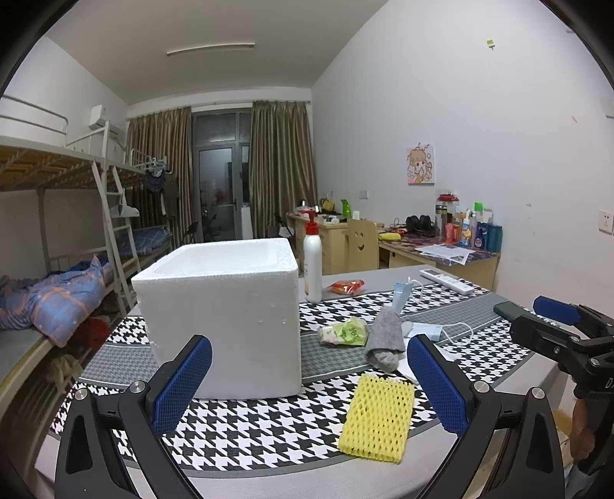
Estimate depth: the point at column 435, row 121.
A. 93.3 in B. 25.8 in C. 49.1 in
C
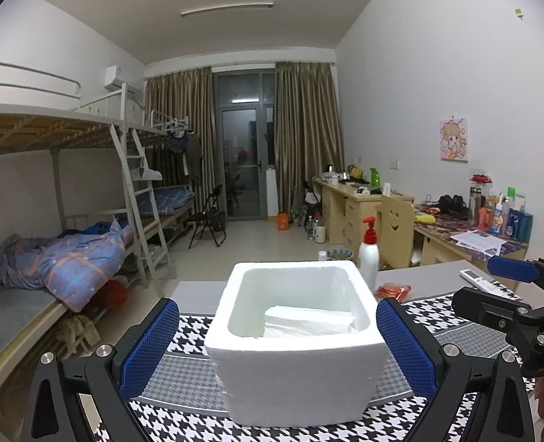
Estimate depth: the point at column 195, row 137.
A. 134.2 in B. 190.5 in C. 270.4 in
A
